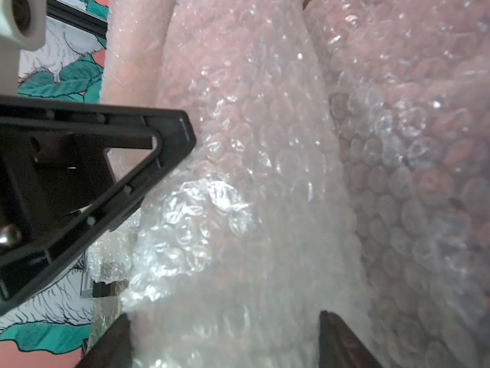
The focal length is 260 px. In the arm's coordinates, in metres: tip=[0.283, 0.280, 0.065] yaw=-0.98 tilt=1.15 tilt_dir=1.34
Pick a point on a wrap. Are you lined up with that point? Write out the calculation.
Wrap: pixel (246, 173)
Spot straight below the gripper: (229, 318)
Error right in the image: about 0.014 m
Error up in the image: about 0.047 m
Image right, in the arm's axes = (cos(yaw), sin(yaw)) = (cos(-0.98), sin(-0.98)) = (0.557, -0.830)
Image up, in the arm's axes = (-sin(yaw), cos(yaw)) = (0.830, 0.557)
Move = error right * image right + error up * image up = 0.014 * (0.557, -0.830) + 0.047 * (0.830, 0.557) = (0.047, 0.015) m
Target = tip + move = (0.283, 0.280) + (0.047, 0.015) = (0.330, 0.295) m
Length of the move = sqrt(0.047^2 + 0.015^2) = 0.049 m
Lined up (within 0.02 m)? 0.049 >= 0.02, so no
